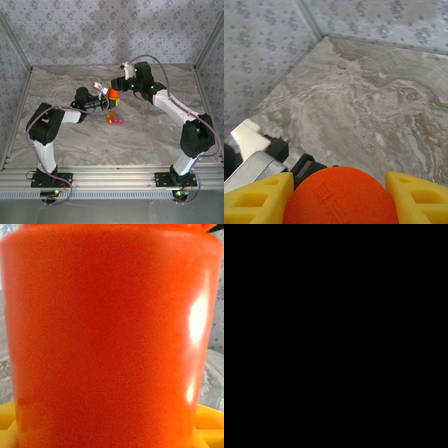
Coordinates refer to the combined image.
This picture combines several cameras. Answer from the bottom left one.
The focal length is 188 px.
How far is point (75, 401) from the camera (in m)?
0.047
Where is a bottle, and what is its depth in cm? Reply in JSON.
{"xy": [105, 324], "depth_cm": 4.3}
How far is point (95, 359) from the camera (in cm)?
4.4
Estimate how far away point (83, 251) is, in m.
0.040
